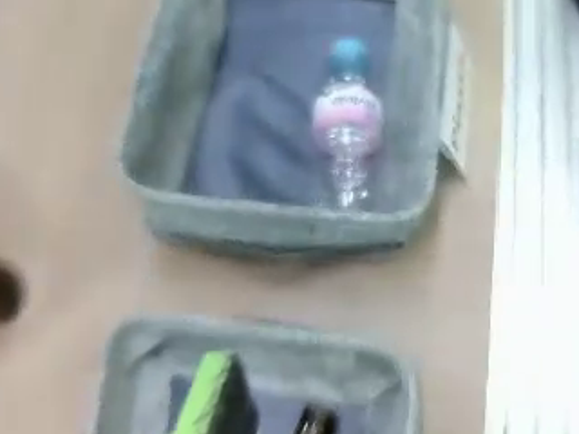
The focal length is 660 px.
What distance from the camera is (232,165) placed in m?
0.551

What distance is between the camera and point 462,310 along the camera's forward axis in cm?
49.3

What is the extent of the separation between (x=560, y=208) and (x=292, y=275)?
30.3cm

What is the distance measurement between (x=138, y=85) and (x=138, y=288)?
0.566 ft

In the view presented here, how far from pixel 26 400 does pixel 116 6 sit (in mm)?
387

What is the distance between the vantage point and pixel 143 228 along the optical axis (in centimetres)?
55.5

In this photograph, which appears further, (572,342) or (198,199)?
(572,342)

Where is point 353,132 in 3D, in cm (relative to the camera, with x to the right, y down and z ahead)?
(4.7, -6.3, 48.6)

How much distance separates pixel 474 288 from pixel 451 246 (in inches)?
1.52

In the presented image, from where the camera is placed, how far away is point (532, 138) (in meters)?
0.664

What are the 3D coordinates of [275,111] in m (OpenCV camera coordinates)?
(-0.013, -0.091, 0.561)

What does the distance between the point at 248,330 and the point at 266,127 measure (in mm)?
192

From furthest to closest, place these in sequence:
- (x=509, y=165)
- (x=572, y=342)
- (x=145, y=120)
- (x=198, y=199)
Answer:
(x=509, y=165) → (x=572, y=342) → (x=145, y=120) → (x=198, y=199)

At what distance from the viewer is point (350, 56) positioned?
1.732 feet

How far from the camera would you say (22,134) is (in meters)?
0.605

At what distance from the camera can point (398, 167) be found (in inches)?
20.40

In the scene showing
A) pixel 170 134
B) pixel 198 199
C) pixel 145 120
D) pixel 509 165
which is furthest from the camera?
pixel 509 165

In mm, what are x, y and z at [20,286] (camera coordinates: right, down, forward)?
(-242, 63, 554)

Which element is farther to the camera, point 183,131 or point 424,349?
point 183,131

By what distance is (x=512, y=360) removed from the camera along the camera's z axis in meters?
0.604

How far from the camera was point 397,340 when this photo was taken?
0.494m

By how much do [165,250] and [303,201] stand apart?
12.3 centimetres

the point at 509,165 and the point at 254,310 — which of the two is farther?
the point at 509,165
